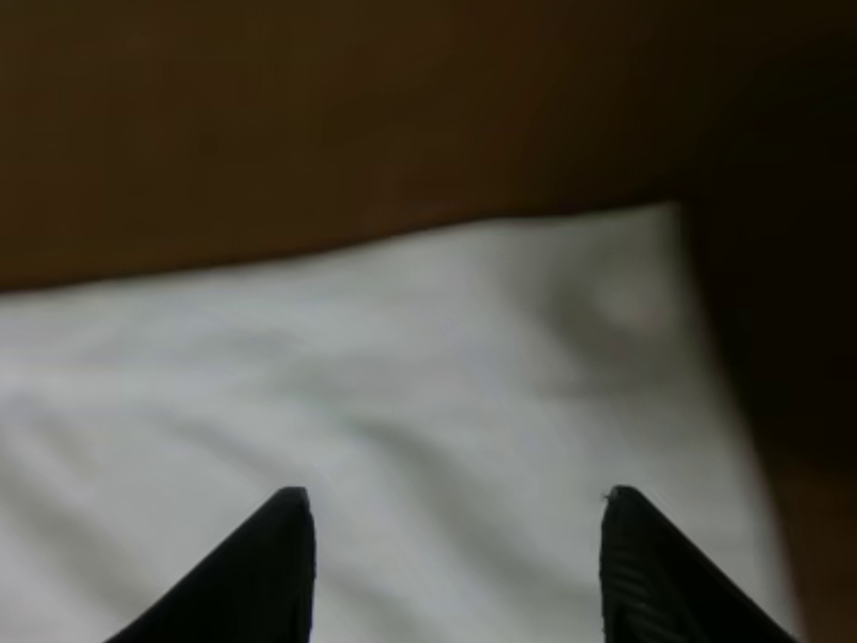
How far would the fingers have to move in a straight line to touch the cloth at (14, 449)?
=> 15.8 cm
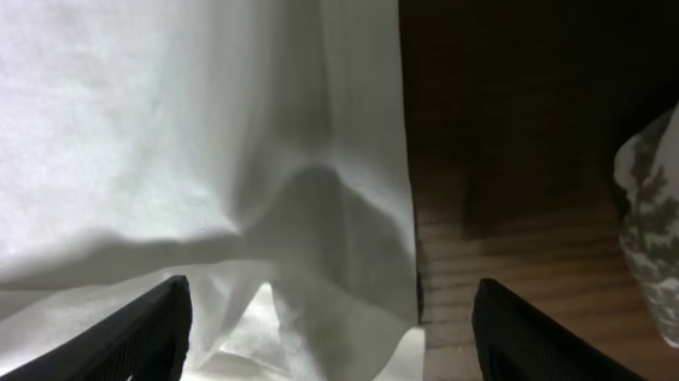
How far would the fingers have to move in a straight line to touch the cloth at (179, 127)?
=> 6.6 cm
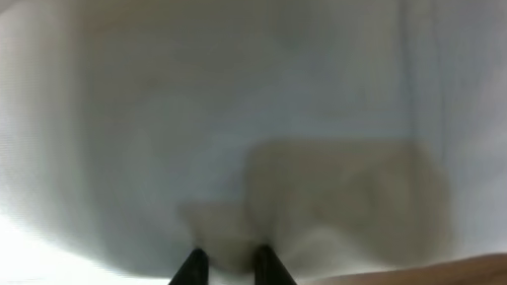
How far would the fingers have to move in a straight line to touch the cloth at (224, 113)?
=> 4.7 cm
